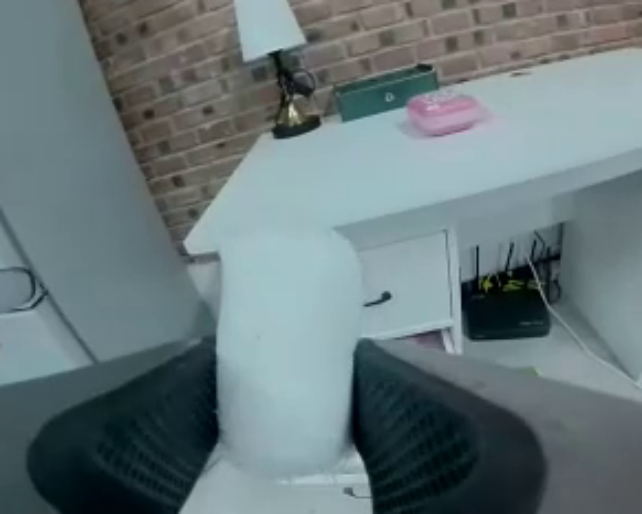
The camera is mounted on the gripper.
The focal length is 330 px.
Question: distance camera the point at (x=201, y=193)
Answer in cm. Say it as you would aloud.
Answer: One hundred seven centimetres

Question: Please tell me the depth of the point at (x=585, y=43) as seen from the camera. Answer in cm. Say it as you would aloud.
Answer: Eighty-three centimetres

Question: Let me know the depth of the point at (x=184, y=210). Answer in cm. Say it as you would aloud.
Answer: One hundred ten centimetres

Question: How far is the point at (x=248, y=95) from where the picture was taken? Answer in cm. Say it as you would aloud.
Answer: Eighty-nine centimetres

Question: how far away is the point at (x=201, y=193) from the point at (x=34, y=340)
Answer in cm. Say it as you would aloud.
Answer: Sixty-eight centimetres

